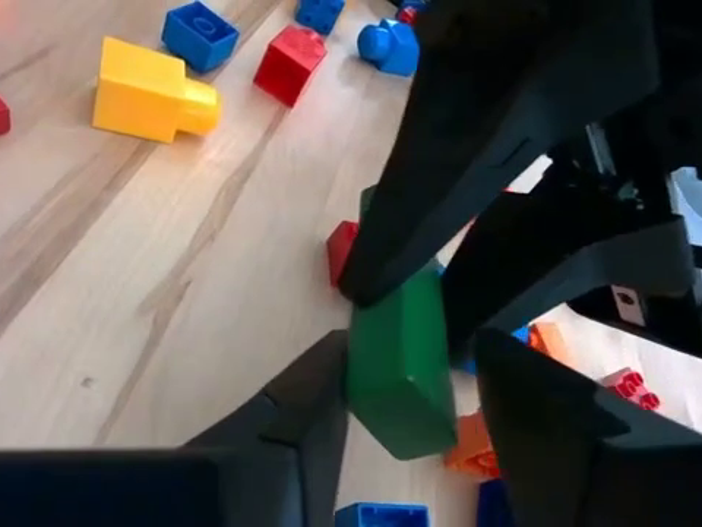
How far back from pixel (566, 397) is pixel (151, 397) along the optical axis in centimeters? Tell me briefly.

I'd say 10.8 centimeters.

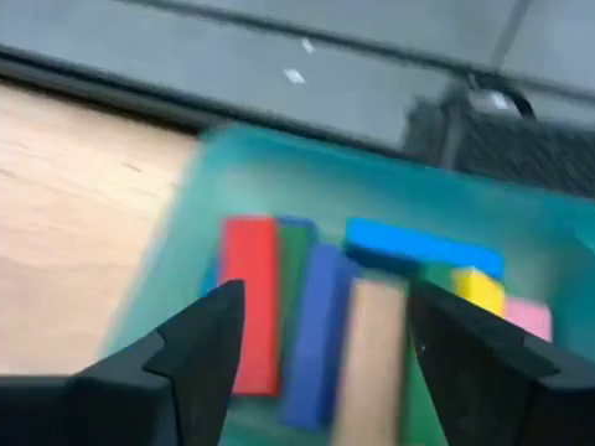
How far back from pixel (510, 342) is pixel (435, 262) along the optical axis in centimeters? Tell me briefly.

I'd say 12.2 centimeters.

